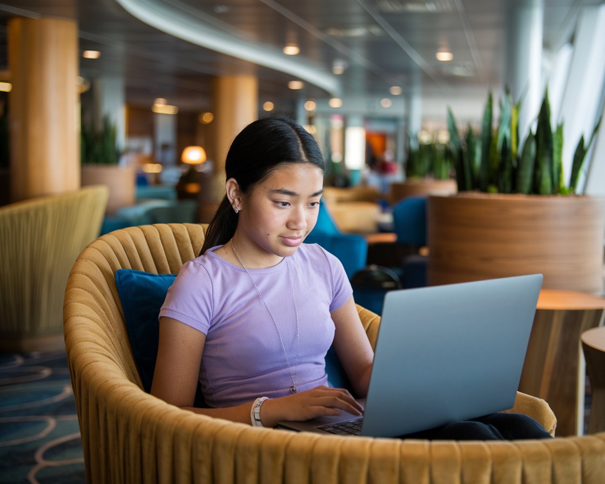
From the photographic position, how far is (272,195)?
1.46 meters

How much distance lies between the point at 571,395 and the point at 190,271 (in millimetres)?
1785

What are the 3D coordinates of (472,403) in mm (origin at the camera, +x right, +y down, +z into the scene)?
(288, 273, 1220)

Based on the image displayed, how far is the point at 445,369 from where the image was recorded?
1.12 m

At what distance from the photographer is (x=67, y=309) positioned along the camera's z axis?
4.61 ft

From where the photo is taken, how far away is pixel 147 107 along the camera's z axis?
21.9 metres

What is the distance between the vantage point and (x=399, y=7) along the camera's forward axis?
22.5ft

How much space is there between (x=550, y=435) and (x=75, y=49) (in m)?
5.63

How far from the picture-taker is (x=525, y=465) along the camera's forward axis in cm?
89

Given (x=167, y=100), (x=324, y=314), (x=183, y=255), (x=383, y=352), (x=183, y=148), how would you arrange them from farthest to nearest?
(x=183, y=148), (x=167, y=100), (x=183, y=255), (x=324, y=314), (x=383, y=352)

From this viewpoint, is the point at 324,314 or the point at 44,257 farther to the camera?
the point at 44,257

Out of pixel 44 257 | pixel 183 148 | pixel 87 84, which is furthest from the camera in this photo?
pixel 183 148

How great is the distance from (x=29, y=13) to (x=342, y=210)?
3.22 metres

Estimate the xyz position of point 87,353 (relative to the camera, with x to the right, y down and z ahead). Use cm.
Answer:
(-37, 19, 124)

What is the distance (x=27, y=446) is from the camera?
282 cm

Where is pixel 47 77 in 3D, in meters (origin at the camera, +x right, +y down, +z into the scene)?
(-2.01, -1.30, 5.70)

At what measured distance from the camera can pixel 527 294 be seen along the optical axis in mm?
1188

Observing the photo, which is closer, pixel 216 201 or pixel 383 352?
pixel 383 352

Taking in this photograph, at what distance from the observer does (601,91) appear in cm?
661

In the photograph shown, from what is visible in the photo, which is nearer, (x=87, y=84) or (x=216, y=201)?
(x=216, y=201)

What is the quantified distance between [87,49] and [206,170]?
166 inches

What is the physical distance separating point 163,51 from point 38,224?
5339mm

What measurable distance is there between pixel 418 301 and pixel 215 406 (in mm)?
646
